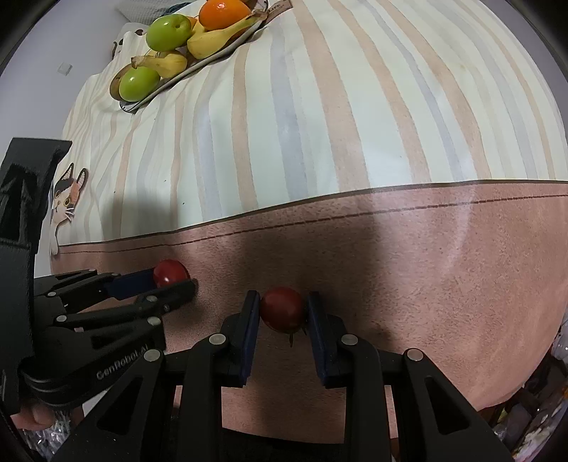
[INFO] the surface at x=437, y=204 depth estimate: 10.5 centimetres
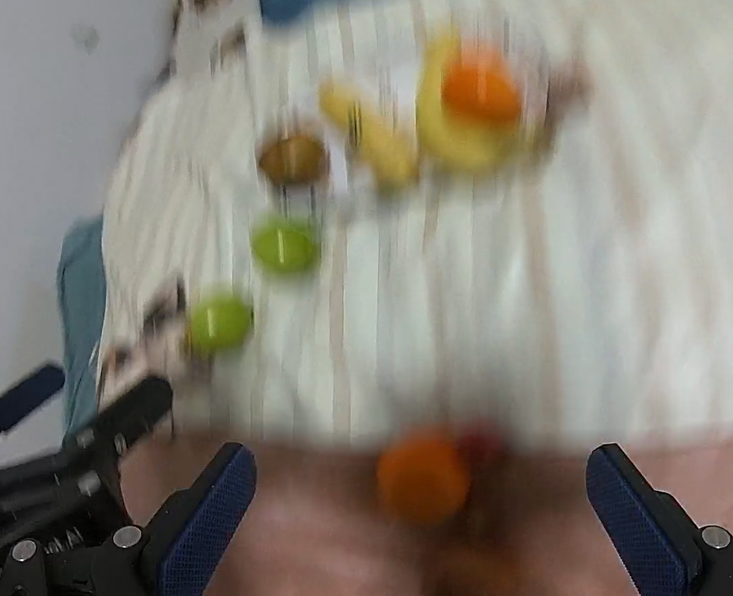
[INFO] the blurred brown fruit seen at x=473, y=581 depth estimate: 21.9 centimetres
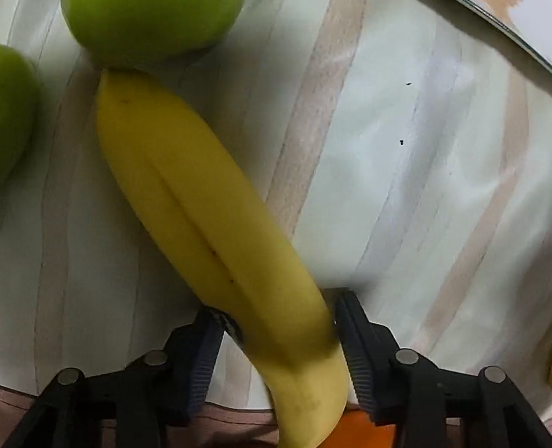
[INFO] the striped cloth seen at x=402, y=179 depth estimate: 10.8 centimetres
